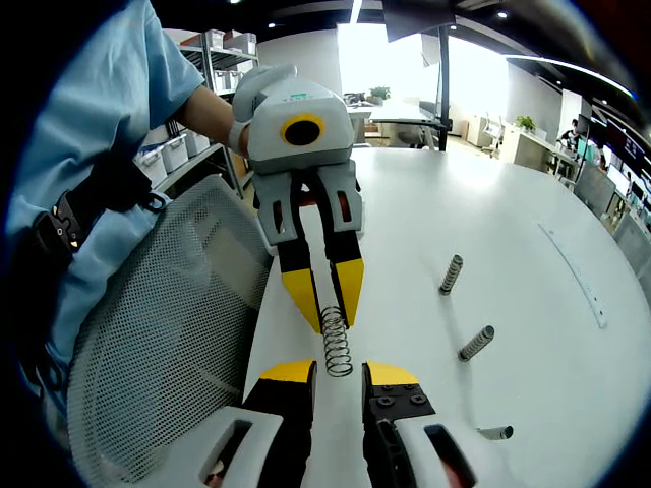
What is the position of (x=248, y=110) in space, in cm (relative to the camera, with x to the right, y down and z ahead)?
(-6.0, -10.3, 11.5)

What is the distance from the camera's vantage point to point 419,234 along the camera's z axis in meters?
0.33

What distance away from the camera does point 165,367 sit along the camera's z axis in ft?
0.48

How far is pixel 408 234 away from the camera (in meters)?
0.33

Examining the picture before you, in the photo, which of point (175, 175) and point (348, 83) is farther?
point (348, 83)

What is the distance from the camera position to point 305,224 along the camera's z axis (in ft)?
1.22

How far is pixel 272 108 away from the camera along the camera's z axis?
0.10m

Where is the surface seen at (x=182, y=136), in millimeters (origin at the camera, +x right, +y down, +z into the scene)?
(-1243, -997, 1216)

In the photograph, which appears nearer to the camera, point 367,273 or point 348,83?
point 367,273

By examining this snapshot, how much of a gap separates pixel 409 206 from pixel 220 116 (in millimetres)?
355

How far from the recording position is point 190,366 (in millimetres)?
174

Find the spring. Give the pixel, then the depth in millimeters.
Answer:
(336, 341), 135 millimeters

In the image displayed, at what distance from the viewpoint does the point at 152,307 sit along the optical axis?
16.2 centimetres

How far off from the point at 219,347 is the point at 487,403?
1.020 feet

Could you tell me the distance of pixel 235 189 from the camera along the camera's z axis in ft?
6.88

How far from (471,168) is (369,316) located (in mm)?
610

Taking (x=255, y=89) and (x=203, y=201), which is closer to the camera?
(x=255, y=89)

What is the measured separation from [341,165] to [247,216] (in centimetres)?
20.2
